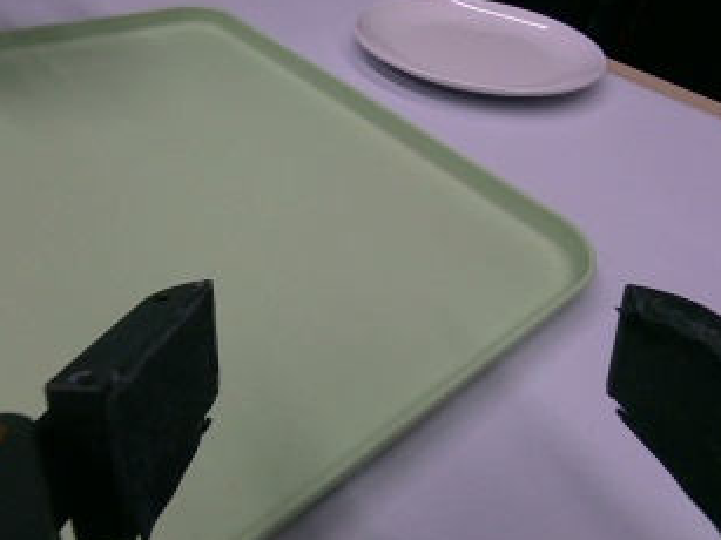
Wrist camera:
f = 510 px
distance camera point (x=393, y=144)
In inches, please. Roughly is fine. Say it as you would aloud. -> twelve inches
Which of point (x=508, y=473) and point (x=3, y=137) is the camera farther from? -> point (x=3, y=137)
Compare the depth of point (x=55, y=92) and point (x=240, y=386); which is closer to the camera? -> point (x=240, y=386)
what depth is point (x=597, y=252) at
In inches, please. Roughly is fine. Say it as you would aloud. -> ten inches
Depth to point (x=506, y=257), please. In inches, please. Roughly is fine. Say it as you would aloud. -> nine inches
